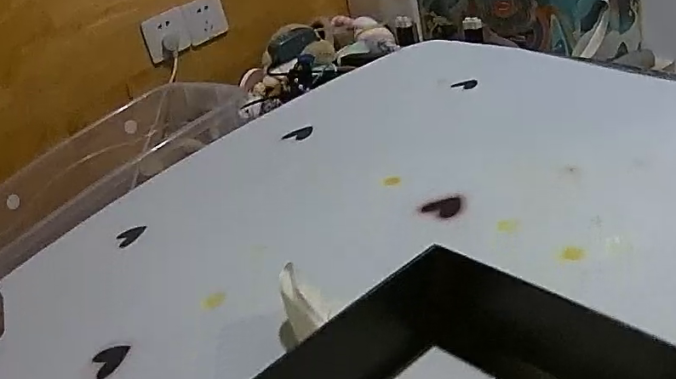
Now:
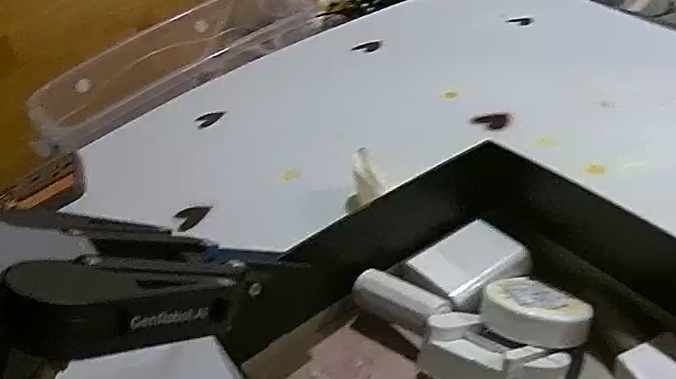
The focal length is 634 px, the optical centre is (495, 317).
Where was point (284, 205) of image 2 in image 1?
[209, 339]
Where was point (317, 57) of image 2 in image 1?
[242, 152]
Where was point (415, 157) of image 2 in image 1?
[355, 264]
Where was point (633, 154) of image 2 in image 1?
[612, 228]
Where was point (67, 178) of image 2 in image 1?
out of view
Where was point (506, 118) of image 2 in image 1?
[458, 202]
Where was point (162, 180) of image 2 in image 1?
[79, 316]
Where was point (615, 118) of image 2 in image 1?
[585, 186]
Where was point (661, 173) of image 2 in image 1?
[650, 248]
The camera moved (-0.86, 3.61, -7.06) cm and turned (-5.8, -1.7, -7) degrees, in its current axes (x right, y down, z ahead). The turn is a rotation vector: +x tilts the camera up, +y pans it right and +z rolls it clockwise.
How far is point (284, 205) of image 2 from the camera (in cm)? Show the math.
Same point in image 1: (209, 339)
Lens distortion: too large to triangulate
Depth ~ 41.6 cm
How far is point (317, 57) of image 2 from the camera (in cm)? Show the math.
Same point in image 1: (242, 152)
Lens distortion: too large to triangulate
Depth ~ 60.1 cm
